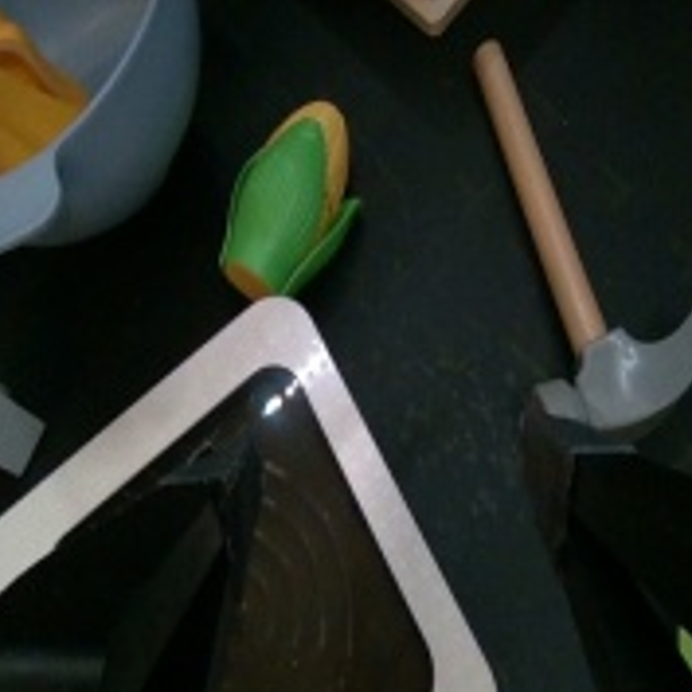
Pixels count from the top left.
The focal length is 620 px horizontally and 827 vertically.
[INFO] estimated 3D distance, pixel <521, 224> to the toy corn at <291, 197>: 10.9 centimeters.
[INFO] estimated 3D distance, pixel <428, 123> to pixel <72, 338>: 19.8 centimeters.
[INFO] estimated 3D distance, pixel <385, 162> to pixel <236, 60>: 10.3 centimeters.
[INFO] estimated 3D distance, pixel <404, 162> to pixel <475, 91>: 4.6 centimeters.
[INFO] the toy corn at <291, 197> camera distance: 27.0 centimeters.
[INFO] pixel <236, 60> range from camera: 35.4 centimeters.
